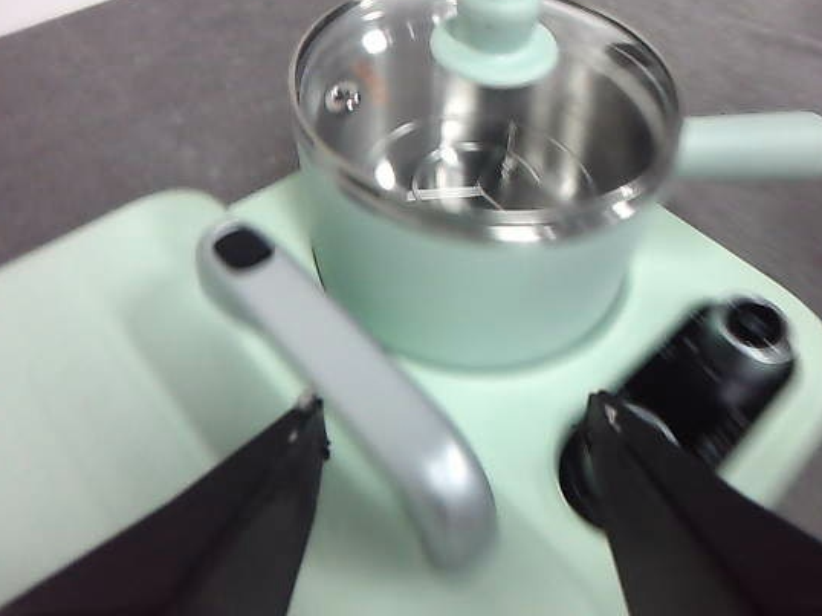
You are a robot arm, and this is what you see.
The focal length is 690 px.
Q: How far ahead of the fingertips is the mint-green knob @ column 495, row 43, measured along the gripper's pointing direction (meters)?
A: Around 0.151 m forward.
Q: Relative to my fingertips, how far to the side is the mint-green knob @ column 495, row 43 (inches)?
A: 0.6 in right, more or less.
